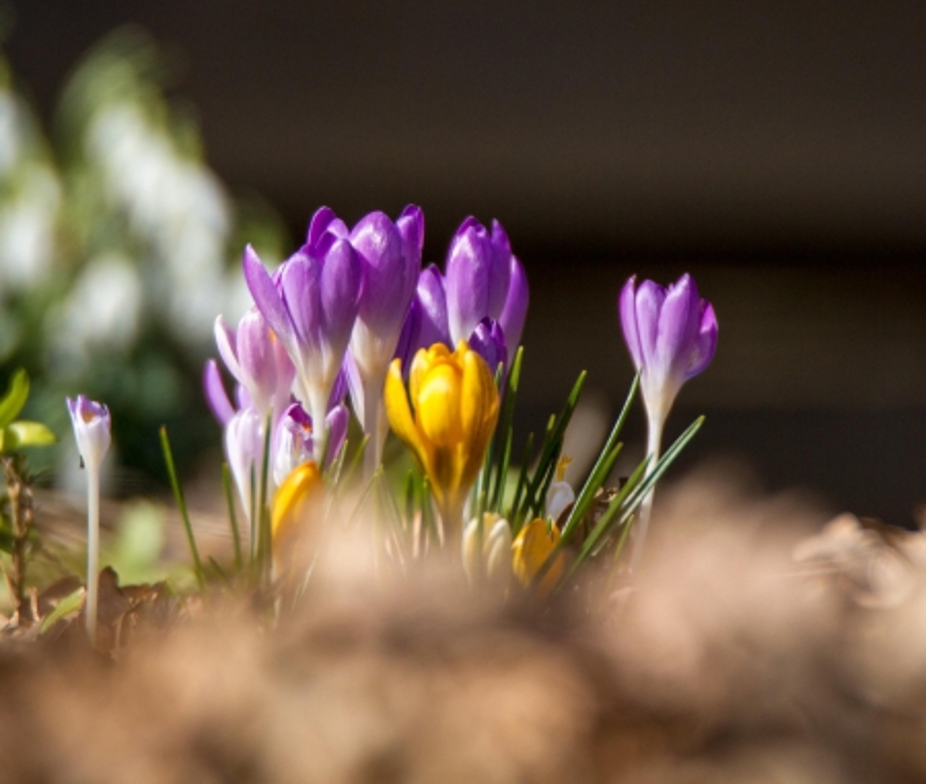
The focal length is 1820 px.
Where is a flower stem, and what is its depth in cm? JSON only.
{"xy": [91, 550], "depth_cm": 55.6}
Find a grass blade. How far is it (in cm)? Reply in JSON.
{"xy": [182, 507], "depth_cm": 56.4}
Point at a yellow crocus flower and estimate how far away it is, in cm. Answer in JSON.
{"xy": [445, 420], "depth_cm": 54.4}
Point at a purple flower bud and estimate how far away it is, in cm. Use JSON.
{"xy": [311, 307], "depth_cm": 56.2}
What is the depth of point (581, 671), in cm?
40.0
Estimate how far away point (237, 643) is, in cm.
40.3
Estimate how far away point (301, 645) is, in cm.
40.2
